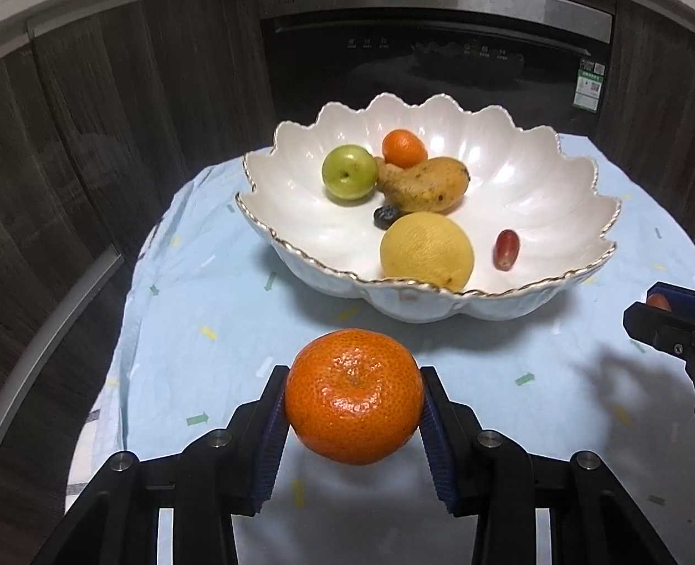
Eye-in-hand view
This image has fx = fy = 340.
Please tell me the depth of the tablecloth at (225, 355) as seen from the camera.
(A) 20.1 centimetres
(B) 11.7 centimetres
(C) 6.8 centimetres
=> A
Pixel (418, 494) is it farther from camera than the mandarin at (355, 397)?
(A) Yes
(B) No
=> A
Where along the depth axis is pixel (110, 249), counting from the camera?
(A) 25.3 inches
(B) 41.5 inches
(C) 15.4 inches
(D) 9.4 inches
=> C
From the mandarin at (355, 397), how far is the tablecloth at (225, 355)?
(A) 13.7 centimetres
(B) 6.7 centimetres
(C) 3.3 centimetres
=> A
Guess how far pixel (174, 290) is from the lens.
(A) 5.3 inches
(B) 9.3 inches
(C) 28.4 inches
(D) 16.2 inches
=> B
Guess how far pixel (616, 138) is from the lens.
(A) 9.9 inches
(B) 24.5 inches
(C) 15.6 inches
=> C
